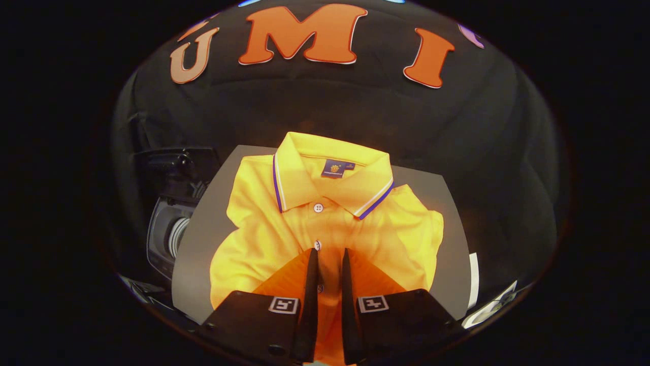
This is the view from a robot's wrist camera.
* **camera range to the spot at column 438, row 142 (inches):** 23.3
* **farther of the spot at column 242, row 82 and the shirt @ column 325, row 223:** spot at column 242, row 82
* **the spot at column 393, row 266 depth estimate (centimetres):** 13.4
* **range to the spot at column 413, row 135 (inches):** 22.9
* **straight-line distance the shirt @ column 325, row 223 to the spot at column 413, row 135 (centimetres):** 61.4
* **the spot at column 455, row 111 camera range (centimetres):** 44.1
